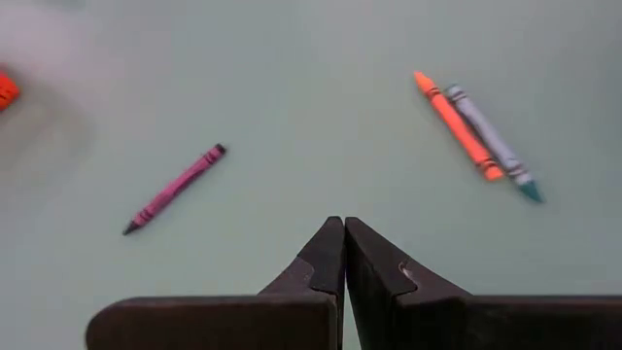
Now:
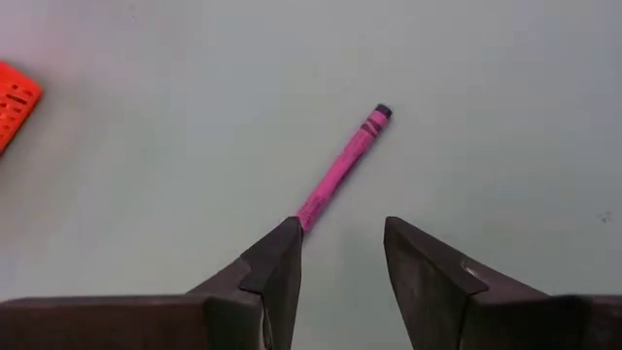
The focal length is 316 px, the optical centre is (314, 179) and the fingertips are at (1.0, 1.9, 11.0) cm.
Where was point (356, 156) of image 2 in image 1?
[194, 172]
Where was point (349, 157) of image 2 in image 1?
[190, 172]
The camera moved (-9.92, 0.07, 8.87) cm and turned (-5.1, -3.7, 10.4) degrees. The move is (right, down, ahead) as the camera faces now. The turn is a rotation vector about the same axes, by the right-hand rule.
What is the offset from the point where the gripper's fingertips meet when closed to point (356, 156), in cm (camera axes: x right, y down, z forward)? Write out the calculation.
Match in image 1: (194, 172)
Lens distortion: small
With the camera's turn undone = (194, 172) rotated by (5.1, 3.7, -10.4) degrees = (215, 164)
Parallax in x = 215 - 356 = -141 px
Pixels from centre = 215 - 314 = -99 px
Depth = (focal length · move right - pixels from centre · move ahead) / parallax = (316 · (-9.92) - (-99) · 8.87) / (-141) = (-3134.72 - (-878.13)) / (-141) = -2256.59 / (-141) = 16.0 cm
Right of the camera = (x - centre x) · depth / focal length = (356 - 314) · 16.0 / 316 = 2.1 cm
Down from the camera = (y - centre y) · depth / focal length = (156 - 179) · 16.0 / 316 = -1.2 cm
From the fingertips = (right, down, depth) - fingertips = (2.1, -1.2, 16.0) - (1.0, 1.9, 11.0) = (1.1, -3.1, 5.0) cm
Is that point where the fingertips would close? no
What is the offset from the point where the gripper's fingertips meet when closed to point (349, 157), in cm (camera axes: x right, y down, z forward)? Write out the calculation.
Match in image 1: (190, 172)
Lens distortion: small
With the camera's turn undone = (190, 172) rotated by (5.1, 3.7, -10.4) degrees = (211, 165)
Parallax in x = 211 - 349 = -138 px
Pixels from centre = 211 - 314 = -103 px
Depth = (focal length · move right - pixels from centre · move ahead) / parallax = (316 · (-9.92) - (-103) · 8.87) / (-138) = (-3134.72 - (-913.61)) / (-138) = -2221.11 / (-138) = 16.1 cm
Right of the camera = (x - centre x) · depth / focal length = (349 - 314) · 16.1 / 316 = 1.8 cm
Down from the camera = (y - centre y) · depth / focal length = (157 - 179) · 16.1 / 316 = -1.1 cm
From the fingertips = (right, down, depth) - fingertips = (1.8, -1.1, 16.1) - (1.0, 1.9, 11.0) = (0.8, -3.0, 5.1) cm
Is that point where the fingertips would close? no
